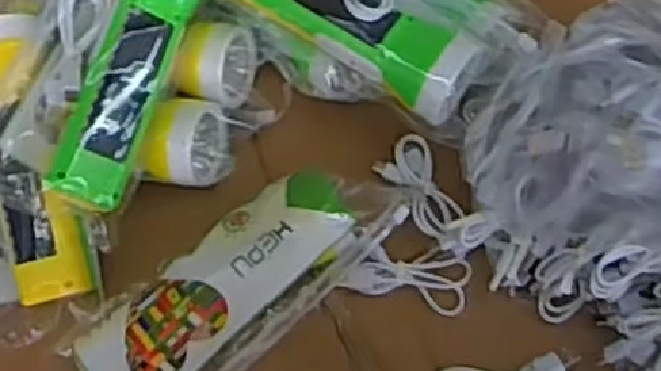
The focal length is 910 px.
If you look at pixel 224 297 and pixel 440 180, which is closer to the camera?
pixel 224 297

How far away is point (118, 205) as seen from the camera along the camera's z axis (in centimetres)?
53.4

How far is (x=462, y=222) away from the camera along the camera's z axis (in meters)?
0.530

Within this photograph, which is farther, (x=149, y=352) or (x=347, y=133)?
(x=347, y=133)

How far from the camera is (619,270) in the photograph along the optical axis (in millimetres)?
501

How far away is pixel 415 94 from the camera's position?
0.515 metres

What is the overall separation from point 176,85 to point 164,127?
28 millimetres

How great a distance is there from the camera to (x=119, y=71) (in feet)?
1.763

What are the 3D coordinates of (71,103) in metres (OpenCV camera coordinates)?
(-0.147, -0.047, 0.538)

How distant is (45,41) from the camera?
544mm

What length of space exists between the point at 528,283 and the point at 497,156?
0.077 m

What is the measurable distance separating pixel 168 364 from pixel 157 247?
0.082 metres

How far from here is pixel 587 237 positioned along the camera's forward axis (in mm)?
508

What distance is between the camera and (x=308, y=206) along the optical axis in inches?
20.57

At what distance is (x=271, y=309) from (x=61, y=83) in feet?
0.581

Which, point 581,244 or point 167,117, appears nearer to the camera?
point 581,244

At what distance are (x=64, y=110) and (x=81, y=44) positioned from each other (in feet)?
0.132

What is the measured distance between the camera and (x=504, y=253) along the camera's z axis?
1.717ft

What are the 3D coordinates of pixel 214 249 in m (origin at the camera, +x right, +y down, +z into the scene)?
(-0.064, 0.036, 0.518)

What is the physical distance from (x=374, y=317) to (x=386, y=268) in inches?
1.16

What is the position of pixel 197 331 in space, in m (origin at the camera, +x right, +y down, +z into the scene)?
(-0.073, 0.080, 0.509)
